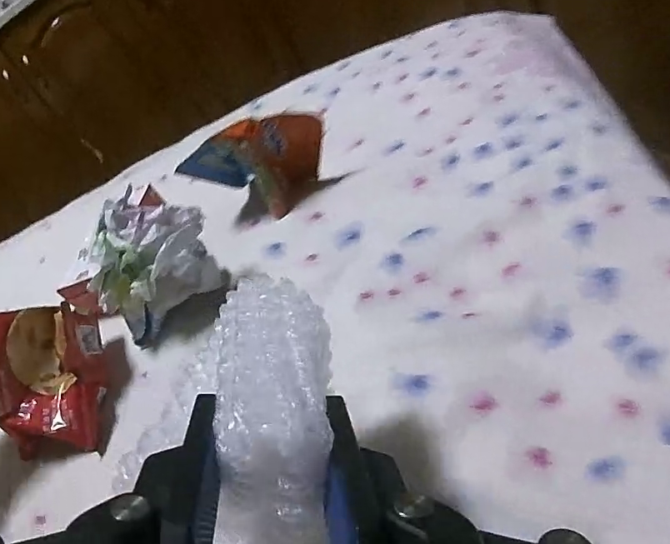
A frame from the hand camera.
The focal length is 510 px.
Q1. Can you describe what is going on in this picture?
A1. A black gripper is holding a piece of clear bubble wrap over a white cloth with blue and pink spots. Some crumpled wrappers and a wad of paper lie on the cloth to the left. Dark brown wooden panelling can be seen behind.

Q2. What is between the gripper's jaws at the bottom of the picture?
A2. Clear bubble wrap

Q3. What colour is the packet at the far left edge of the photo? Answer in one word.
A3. Red

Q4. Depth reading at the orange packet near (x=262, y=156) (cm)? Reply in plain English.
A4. About 26.8 cm from the camera.

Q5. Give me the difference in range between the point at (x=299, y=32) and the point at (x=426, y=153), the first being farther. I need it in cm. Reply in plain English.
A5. 112.4 cm behind.

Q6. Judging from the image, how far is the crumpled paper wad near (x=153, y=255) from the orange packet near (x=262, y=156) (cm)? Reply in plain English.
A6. roughly 8.0 cm

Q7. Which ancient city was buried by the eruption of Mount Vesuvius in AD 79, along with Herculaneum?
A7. The Roman city of Pompeii was buried by that eruption.

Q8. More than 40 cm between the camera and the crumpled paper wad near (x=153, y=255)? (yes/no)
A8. no

